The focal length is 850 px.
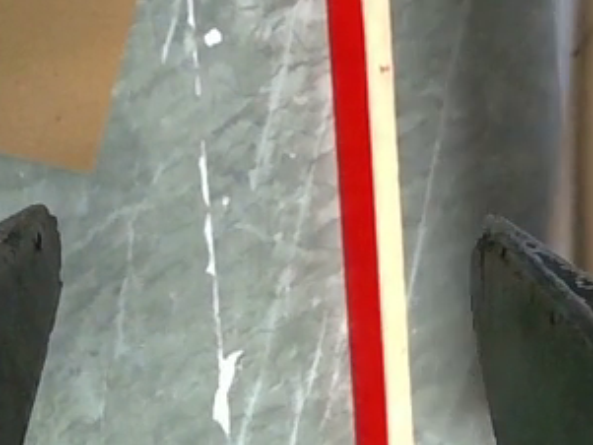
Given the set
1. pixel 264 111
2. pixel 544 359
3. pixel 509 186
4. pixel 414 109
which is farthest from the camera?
pixel 509 186

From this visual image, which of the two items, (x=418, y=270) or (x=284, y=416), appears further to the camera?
(x=418, y=270)

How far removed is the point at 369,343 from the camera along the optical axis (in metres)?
0.38

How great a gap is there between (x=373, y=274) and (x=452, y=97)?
97 millimetres

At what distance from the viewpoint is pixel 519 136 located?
446mm

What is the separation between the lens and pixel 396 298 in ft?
1.25

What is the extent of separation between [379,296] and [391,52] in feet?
0.35

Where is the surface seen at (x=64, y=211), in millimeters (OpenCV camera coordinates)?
(-75, -4, 275)

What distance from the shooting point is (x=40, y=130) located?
26.0 centimetres

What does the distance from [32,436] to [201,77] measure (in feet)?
0.43

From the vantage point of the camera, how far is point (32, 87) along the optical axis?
0.26 m

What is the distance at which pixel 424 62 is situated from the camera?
0.39 m

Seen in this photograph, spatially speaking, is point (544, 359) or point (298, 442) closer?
point (544, 359)

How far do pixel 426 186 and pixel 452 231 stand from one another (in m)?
0.03

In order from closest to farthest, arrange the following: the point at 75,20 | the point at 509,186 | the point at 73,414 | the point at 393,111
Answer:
the point at 75,20 < the point at 73,414 < the point at 393,111 < the point at 509,186

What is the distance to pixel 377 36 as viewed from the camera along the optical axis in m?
0.34

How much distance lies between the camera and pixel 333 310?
369mm

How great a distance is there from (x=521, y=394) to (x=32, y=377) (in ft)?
0.24

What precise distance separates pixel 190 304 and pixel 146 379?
0.03 metres

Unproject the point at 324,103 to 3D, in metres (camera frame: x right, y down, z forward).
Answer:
(0.011, -0.049, 0.346)

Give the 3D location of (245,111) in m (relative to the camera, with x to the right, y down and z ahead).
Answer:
(-0.019, -0.042, 0.318)

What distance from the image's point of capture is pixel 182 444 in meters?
0.33
